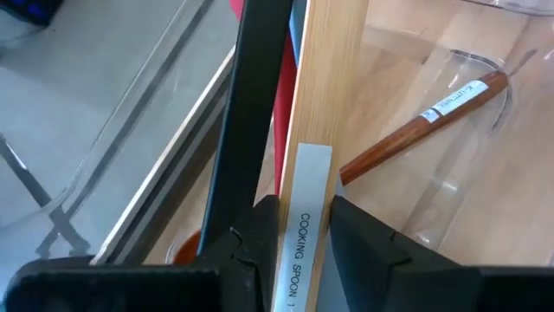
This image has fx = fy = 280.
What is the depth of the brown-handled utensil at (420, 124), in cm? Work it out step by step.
Physical size ≈ 1.2 cm
Edge pixels: (416, 117), (427, 135)
Size in pixels = √((427 - 416)² + (135 - 117)²) = 21 px
Distance = focal length · physical size / size in pixels = 280 · 1.2 / 21 = 16.0 cm
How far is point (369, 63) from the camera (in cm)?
17.8
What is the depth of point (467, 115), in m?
0.153
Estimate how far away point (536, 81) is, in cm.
14.6
